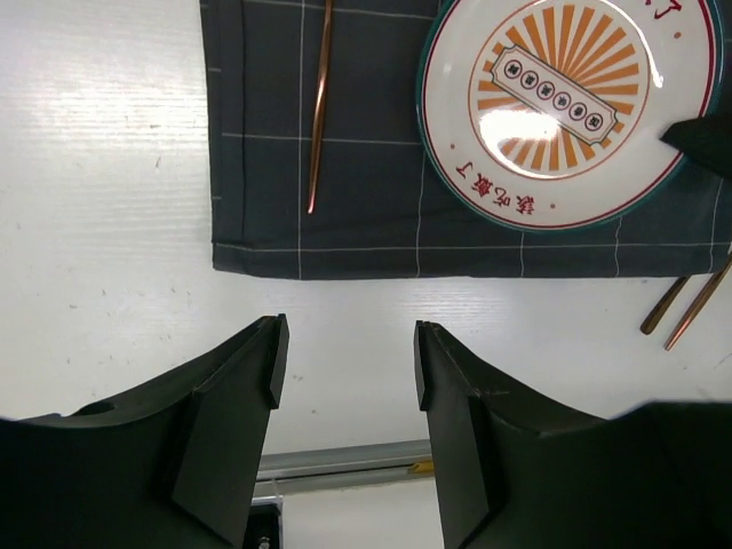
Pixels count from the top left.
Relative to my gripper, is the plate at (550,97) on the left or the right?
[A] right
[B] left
A
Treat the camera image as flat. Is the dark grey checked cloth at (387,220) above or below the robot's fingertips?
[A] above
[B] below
A
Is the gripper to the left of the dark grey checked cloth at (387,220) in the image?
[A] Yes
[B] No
A
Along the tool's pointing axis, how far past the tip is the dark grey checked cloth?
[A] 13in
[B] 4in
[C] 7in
C
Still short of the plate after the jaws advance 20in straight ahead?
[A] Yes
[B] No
B
